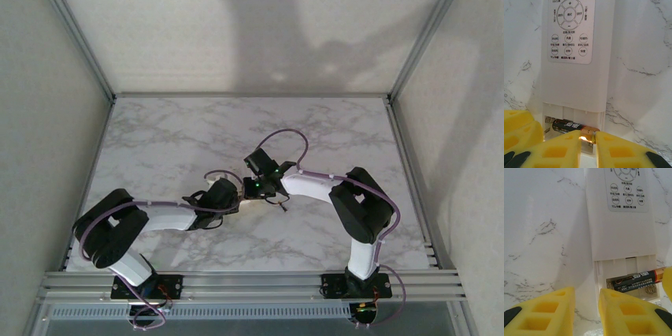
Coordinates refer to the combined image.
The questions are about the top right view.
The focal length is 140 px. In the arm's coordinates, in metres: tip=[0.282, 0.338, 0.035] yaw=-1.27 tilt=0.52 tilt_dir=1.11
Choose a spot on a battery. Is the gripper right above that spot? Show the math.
Battery: pixel (564, 126)
Spot straight below the gripper: (590, 135)
Gap right in the picture ≈ -0.022 m
Gap up in the picture ≈ 0.003 m
Picture right, in the arm's axes = (cos(yaw), sin(yaw)) = (cos(-1.27), sin(-1.27)) = (0.296, -0.955)
Picture up, in the arm's axes = (-sin(yaw), cos(yaw)) = (0.955, 0.296)
Move = gap right × picture right + gap up × picture up = -0.022 × (0.296, -0.955) + 0.003 × (0.955, 0.296) = (-0.004, 0.022) m
Goal = tip + move = (0.282, 0.338) + (-0.004, 0.022) = (0.278, 0.360) m
Length of the move = √((-0.004)² + 0.022²) = 0.022 m
Lined up (within 0.02 m)? 0.022 ≥ 0.02, so no
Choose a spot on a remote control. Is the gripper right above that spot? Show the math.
Remote control: pixel (576, 82)
Spot straight below the gripper: (590, 135)
Gap right in the picture ≈ -0.010 m
Gap up in the picture ≈ 0.036 m
Picture right, in the arm's axes = (cos(yaw), sin(yaw)) = (cos(-1.27), sin(-1.27)) = (0.296, -0.955)
Picture up, in the arm's axes = (-sin(yaw), cos(yaw)) = (0.955, 0.296)
Move = gap right × picture right + gap up × picture up = -0.010 × (0.296, -0.955) + 0.036 × (0.955, 0.296) = (0.031, 0.020) m
Goal = tip + move = (0.282, 0.338) + (0.031, 0.020) = (0.313, 0.358) m
Length of the move = √(0.031² + 0.020²) = 0.037 m
Lined up (within 0.02 m)? 0.037 ≥ 0.02, so no
